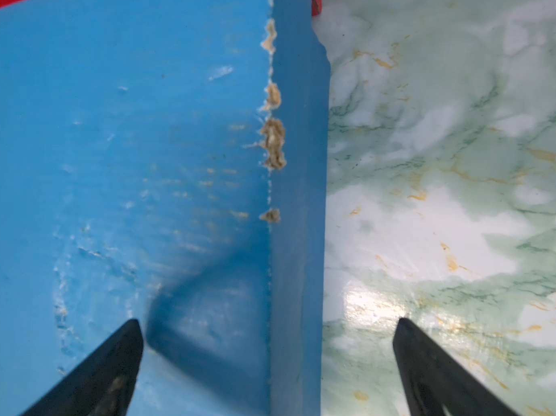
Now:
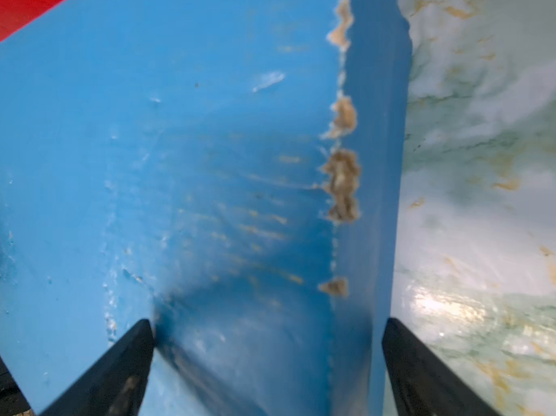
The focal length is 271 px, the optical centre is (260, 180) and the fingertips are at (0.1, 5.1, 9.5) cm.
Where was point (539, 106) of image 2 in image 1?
[438, 139]
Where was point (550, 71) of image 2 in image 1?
[443, 114]
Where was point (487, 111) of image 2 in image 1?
[404, 140]
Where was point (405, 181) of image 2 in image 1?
[345, 192]
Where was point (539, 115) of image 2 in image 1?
[438, 145]
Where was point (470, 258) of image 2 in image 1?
[394, 255]
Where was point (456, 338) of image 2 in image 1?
[385, 320]
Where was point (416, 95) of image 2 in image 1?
[354, 123]
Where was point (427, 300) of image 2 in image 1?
[363, 291]
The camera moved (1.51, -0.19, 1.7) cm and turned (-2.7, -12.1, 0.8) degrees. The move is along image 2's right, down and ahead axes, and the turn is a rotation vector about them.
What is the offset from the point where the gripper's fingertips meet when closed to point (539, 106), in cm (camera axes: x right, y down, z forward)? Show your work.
Same point in image 1: (438, 139)
Lens distortion: small
Corrected for the turn = (438, 139) rotated by (2.7, 12.1, -0.8) degrees = (536, 113)
Shift in y = 113 - 106 = 7 px, too small to triangulate
Depth by eye ≈ 11.8 cm
Right of the camera ≈ 12.2 cm
Down from the camera ≈ -3.0 cm
From the fingertips = (right, down, depth) - fingertips = (12.2, -3.0, 11.8) - (0.1, 5.1, 9.5) = (12.1, -8.1, 2.3) cm
If I closed now, would that point be between the fingertips? no
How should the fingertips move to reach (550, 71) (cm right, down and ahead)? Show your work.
Same point in image 1: (443, 114)
Lens distortion: small, but non-square pixels can throw off triangulation
Depth by eye ≈ 11.5 cm
Right of the camera ≈ 12.4 cm
Down from the camera ≈ -4.4 cm
From the fingertips = (right, down, depth) - fingertips = (12.4, -4.4, 11.5) - (0.1, 5.1, 9.5) = (12.3, -9.5, 2.0) cm
If I closed now, would that point be between the fingertips? no
